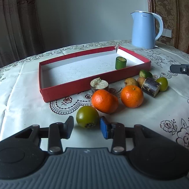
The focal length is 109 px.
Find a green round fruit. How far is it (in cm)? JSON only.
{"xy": [87, 118], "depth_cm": 13.6}
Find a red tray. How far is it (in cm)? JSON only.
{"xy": [75, 85], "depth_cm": 21.7}
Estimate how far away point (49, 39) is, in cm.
111.4
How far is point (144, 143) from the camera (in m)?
0.06
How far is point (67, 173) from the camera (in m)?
0.04
